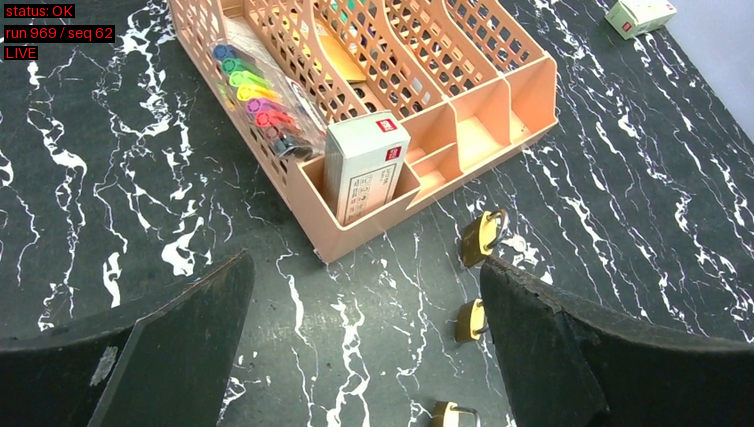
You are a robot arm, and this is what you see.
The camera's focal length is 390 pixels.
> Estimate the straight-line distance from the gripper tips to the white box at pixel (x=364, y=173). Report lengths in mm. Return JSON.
{"value_mm": 149}
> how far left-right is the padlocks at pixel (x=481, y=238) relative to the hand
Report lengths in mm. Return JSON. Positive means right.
{"right_mm": 110}
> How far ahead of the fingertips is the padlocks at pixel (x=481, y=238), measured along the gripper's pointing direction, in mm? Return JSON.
{"value_mm": 140}
